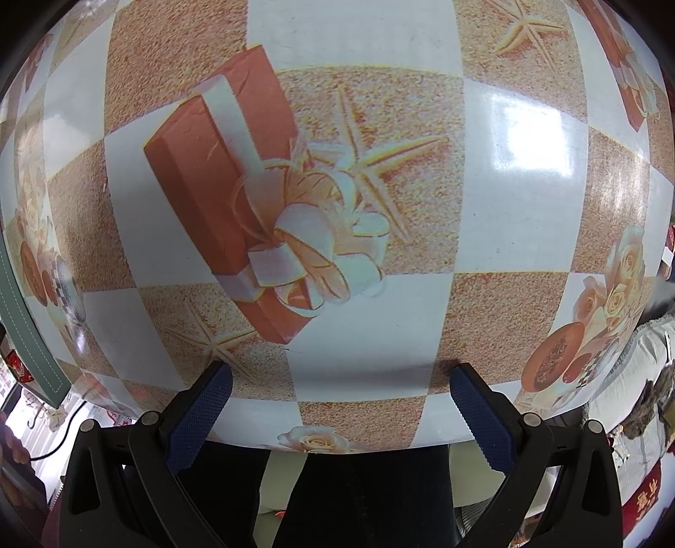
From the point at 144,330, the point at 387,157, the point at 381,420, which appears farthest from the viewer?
the point at 381,420

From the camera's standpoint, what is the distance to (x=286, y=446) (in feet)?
0.460

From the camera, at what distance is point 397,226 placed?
0.076m

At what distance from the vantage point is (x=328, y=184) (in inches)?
2.74

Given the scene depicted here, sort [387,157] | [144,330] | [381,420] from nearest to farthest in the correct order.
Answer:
[387,157], [144,330], [381,420]

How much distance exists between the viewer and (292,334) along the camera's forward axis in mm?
96

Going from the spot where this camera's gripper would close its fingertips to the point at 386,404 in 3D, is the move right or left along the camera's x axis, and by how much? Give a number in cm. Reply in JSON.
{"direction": "right", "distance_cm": 2.1}

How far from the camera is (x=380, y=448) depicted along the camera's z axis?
0.141 m

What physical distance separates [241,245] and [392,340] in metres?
0.065

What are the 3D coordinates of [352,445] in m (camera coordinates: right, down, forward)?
(0.007, 0.096, 0.137)

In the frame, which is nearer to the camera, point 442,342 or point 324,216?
point 324,216

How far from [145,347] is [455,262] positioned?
145 millimetres

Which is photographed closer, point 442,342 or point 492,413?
point 492,413

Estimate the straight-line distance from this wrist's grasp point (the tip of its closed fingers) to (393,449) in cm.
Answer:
7.6

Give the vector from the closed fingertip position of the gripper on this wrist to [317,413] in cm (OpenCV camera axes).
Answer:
(-1.3, 2.8, -0.8)

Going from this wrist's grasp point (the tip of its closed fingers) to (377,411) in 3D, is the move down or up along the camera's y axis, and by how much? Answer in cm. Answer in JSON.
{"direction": "down", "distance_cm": 2.6}

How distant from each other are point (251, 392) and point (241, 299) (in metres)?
0.054

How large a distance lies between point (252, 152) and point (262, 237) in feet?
0.087

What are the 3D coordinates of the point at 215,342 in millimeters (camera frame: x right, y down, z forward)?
(-52, 23, 99)

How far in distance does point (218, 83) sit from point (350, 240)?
6.5 cm

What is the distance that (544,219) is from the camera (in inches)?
2.83

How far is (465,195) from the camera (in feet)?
0.230

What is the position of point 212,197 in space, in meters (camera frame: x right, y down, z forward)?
(-0.040, -0.028, 0.070)

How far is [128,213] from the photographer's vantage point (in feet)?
0.231

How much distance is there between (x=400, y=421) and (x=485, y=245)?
0.100 meters

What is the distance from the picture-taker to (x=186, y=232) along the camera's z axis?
0.248 ft
